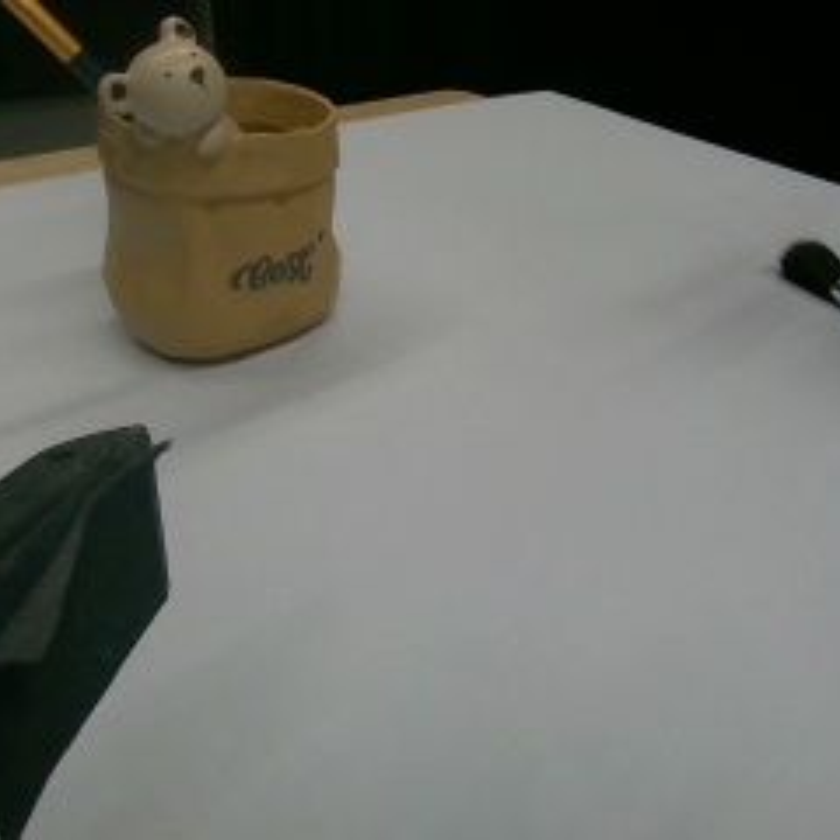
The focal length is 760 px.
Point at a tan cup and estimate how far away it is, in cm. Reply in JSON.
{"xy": [222, 250], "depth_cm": 24.1}
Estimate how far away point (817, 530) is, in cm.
22.7
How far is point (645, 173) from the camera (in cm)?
48.3
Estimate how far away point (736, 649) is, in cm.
18.8
